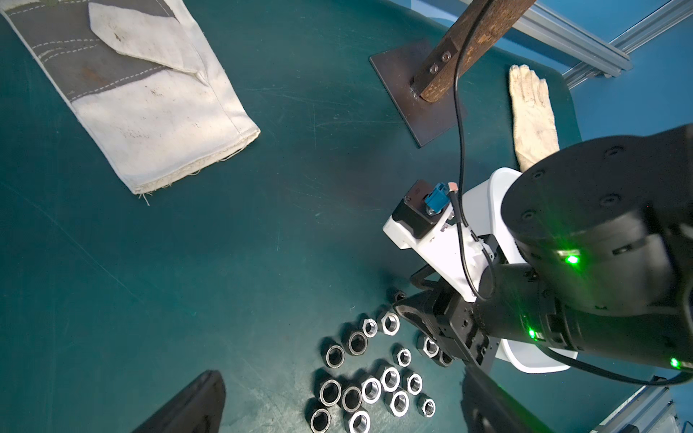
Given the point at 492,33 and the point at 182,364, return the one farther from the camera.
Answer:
the point at 492,33
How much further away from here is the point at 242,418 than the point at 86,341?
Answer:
about 1.2 in
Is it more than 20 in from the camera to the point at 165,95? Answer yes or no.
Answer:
no
